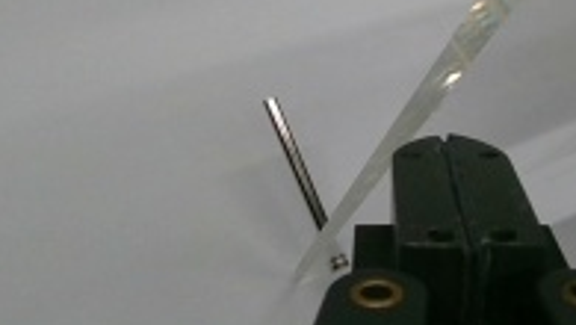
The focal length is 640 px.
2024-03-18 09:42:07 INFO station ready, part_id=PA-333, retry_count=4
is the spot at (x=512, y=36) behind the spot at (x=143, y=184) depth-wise yes
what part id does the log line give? PA-333
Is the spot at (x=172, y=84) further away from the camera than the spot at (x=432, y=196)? yes
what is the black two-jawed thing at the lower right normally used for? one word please gripping
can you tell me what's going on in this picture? a black gripper is at the lower right over a pale surface, with a thin shiny metal rod lying partly under a clear, see-through strip.
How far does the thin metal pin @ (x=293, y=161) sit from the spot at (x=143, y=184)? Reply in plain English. Around 6.1 centimetres, point to point.
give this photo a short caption gripper near a thin metal rod
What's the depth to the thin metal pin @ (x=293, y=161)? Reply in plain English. 27.4 centimetres or so.
